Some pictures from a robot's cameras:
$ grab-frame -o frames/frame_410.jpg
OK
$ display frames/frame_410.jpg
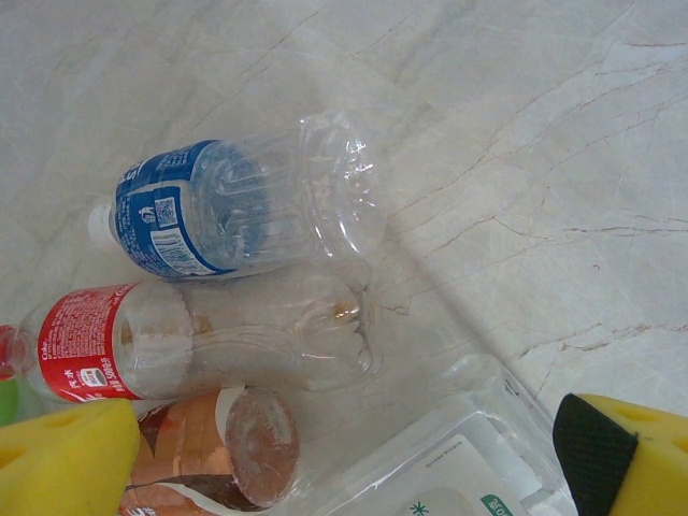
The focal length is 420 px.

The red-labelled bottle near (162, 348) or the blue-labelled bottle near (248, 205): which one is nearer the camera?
blue-labelled bottle
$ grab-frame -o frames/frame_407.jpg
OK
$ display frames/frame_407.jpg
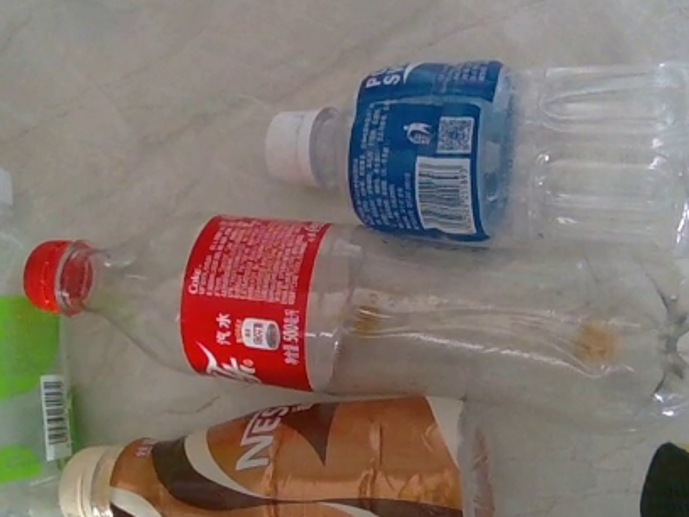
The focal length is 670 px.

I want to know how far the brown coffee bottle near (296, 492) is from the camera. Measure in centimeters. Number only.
21
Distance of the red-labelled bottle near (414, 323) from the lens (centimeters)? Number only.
25
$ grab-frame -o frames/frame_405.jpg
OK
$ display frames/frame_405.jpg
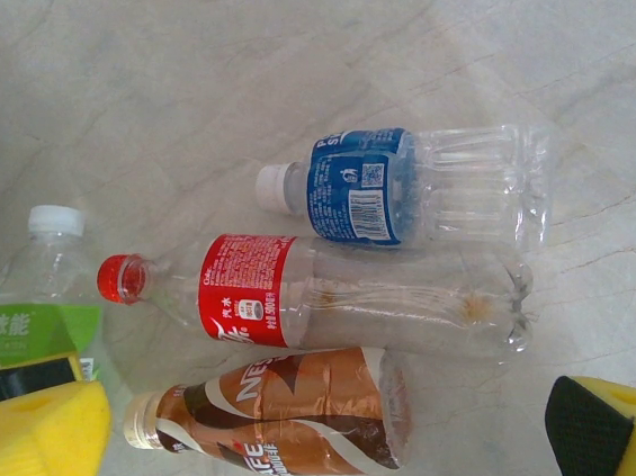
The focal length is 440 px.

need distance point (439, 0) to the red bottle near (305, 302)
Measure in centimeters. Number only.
23
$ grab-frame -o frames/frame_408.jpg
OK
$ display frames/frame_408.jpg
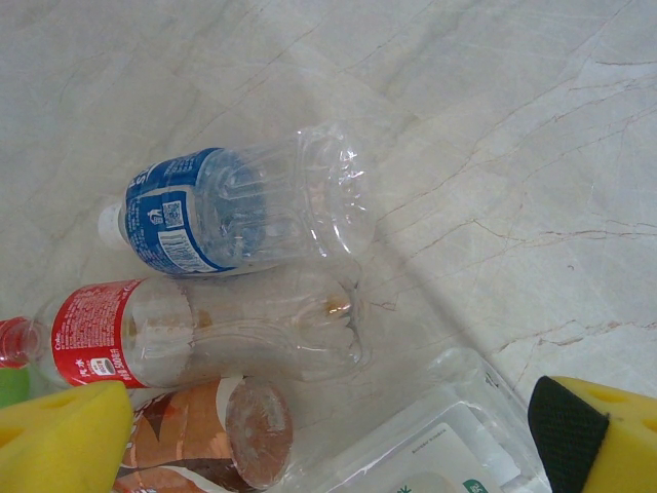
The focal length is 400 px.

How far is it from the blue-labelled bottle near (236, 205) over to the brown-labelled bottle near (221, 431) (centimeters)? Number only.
10
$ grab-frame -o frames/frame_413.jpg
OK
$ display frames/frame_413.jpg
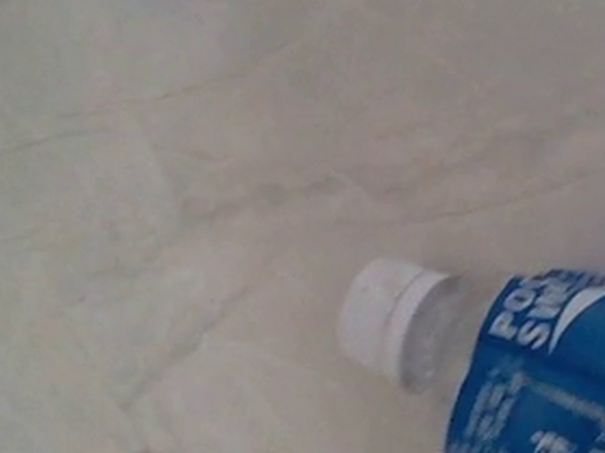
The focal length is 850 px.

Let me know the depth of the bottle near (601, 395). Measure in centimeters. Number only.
16
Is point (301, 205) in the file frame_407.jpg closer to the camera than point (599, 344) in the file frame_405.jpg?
No
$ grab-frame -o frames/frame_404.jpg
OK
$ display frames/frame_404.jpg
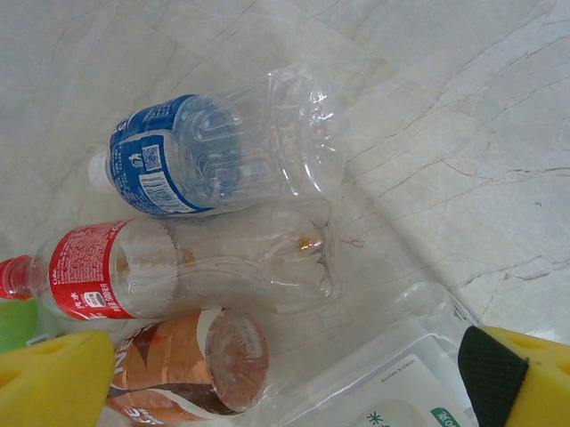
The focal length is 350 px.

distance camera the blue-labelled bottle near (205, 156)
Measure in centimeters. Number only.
16
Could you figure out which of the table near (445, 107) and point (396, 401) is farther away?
table near (445, 107)
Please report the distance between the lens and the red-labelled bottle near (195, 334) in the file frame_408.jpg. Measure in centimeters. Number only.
21
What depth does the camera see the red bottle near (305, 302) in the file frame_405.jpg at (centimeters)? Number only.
23
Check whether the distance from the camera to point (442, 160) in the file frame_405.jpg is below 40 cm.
Yes
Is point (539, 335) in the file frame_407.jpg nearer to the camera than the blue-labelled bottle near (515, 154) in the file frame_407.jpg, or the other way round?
blue-labelled bottle near (515, 154) in the file frame_407.jpg
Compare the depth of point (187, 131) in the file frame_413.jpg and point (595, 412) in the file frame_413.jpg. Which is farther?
point (187, 131) in the file frame_413.jpg
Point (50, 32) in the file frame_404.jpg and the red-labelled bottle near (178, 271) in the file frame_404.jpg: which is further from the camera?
point (50, 32) in the file frame_404.jpg
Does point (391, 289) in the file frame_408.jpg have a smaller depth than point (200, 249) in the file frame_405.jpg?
Yes
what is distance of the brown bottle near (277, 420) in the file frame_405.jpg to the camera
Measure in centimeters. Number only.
21
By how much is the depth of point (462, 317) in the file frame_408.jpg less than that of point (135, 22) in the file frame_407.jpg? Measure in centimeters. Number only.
11
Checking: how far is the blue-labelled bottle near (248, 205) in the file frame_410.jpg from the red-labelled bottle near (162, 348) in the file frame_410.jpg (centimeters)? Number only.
9
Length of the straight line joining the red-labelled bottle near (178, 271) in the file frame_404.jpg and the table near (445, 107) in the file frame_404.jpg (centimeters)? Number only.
17
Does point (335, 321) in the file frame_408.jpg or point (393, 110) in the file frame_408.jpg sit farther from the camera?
point (393, 110) in the file frame_408.jpg
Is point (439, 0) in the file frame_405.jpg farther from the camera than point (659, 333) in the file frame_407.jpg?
Yes
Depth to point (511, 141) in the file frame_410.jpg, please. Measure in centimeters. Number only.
20
